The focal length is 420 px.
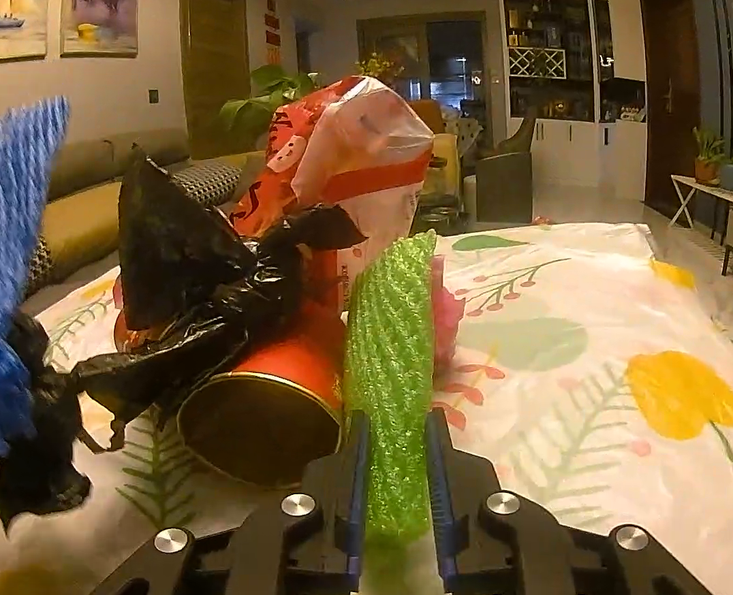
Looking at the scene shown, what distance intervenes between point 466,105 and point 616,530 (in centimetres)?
496.7

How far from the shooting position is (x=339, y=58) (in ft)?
14.81

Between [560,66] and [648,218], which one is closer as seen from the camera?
[648,218]

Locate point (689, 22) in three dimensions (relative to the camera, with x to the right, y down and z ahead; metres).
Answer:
(2.471, -2.272, 2.053)

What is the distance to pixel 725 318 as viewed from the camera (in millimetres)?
1255

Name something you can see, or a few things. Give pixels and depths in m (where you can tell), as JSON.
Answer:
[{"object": "green foam net", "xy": [394, 353]}, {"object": "black plastic bag", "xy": [182, 271], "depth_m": 0.188}, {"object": "red can", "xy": [264, 416]}, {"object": "flowered tablecloth", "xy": [591, 395], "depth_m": 0.165}, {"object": "red-and-white plastic bag", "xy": [353, 163], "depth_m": 0.205}]

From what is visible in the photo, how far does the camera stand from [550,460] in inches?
5.44

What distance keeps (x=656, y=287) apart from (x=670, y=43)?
3.94 m

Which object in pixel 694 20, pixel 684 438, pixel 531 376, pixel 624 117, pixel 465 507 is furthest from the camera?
pixel 624 117

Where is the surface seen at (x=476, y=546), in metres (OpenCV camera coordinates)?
(0.019, 0.045, 0.065)

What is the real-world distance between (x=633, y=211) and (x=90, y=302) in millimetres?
3766

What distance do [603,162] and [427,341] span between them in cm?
481.0

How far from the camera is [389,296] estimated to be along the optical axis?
158 millimetres

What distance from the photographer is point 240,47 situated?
302.0cm

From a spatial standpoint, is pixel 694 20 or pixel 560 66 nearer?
pixel 694 20

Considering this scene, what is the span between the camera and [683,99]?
248.0 cm

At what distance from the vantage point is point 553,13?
3586 mm

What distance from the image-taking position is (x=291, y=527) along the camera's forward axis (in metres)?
0.07
